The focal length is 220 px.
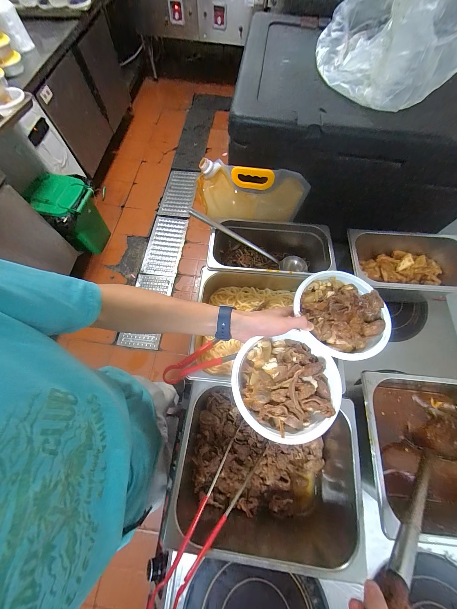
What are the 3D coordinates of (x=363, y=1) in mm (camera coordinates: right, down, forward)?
(351, -785, 558)

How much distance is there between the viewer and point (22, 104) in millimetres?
1161

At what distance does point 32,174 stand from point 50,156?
18.5 cm

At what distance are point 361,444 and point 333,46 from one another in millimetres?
971

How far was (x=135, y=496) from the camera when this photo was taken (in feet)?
1.210

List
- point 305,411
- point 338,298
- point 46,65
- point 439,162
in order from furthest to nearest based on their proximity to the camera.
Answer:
point 46,65 → point 439,162 → point 338,298 → point 305,411

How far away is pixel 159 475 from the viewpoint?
1.680ft

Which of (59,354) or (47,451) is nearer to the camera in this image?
(47,451)

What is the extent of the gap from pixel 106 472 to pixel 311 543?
37.6 centimetres

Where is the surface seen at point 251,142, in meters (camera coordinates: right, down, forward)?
(0.055, -0.378, 0.503)

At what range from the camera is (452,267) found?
23.79 inches

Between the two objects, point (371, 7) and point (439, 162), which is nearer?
point (439, 162)

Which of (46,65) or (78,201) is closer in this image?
(78,201)

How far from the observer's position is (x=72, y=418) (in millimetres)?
261

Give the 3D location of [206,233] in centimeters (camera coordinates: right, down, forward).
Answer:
(-19.6, -64.6, 195.2)

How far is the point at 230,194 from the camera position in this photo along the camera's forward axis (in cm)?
57.9

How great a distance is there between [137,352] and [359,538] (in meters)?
1.426

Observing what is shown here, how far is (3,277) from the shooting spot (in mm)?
232

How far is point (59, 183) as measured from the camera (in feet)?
4.683

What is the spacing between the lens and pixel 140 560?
106.7 centimetres

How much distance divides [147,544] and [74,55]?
3.388 metres

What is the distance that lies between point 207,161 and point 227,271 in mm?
263

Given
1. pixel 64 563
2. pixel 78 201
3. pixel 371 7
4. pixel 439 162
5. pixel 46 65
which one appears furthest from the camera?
pixel 46 65
